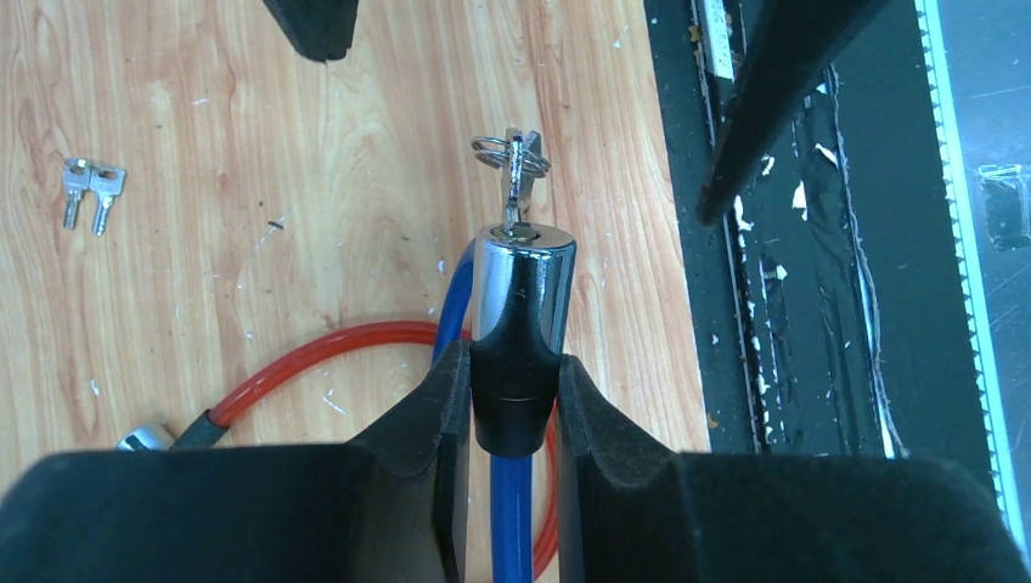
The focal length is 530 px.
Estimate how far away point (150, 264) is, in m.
0.308
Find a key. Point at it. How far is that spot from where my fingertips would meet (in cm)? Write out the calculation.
Where the fingertips would meet: at (522, 362), depth ≈ 14.9 cm
Key: at (108, 176), depth ≈ 31.0 cm
Ahead = object depth - fingertip depth = 31.0 - 14.9 = 16.1 cm
Right of the fingertips ≈ -24.8 cm
Down from the fingertips ≈ -9.0 cm
Distance = sqrt(ahead^2 + right^2 + down^2) = sqrt(16.1^2 + (-24.8)^2 + (-9.0)^2) = 30.9 cm
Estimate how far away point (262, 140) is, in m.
0.308
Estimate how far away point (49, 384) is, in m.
0.308
